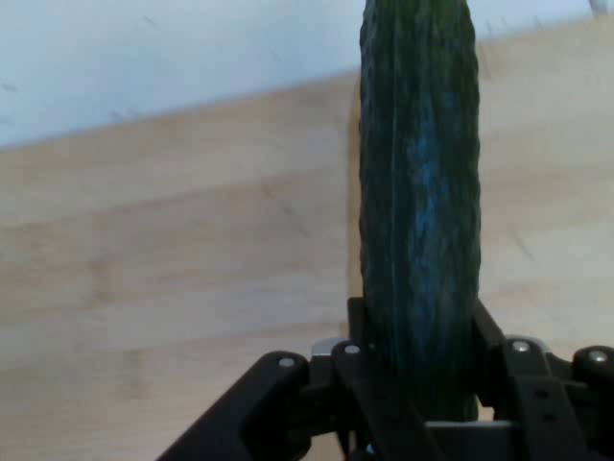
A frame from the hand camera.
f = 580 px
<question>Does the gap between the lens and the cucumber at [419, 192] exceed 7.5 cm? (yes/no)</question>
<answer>yes</answer>
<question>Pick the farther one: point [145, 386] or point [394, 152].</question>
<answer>point [145, 386]</answer>
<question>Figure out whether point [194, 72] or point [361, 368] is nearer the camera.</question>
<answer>point [361, 368]</answer>
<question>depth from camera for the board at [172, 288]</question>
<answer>29.5 cm</answer>
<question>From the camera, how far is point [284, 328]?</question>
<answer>28.1 cm</answer>
